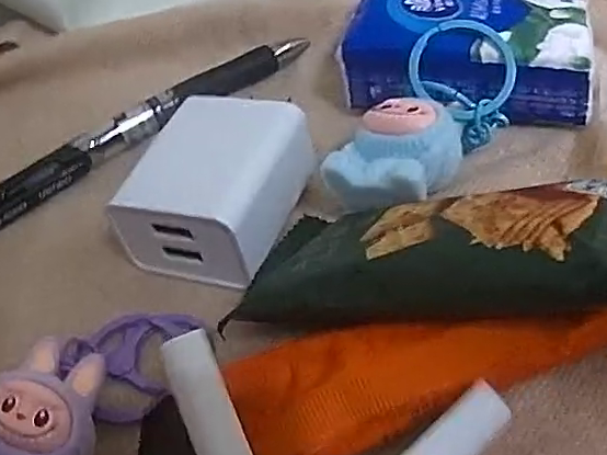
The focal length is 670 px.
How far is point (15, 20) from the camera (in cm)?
23.7
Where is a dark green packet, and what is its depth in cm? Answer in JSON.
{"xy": [562, 249], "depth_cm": 11.1}
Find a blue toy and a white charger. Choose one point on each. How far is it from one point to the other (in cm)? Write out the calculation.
Blue toy: pixel (410, 145), depth ≈ 14.0 cm
White charger: pixel (209, 194), depth ≈ 13.9 cm
Offset in the image plane ≈ 4.4 cm
Depth offset = 14.0 − 13.9 = 0.1 cm
Distance = √(offset in the image plane² + depth offset²) = √(4.4² + 0.1²) = 4.4 cm
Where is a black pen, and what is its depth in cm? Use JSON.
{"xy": [52, 174], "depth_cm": 18.4}
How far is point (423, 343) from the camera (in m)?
0.123
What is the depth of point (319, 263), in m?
0.132
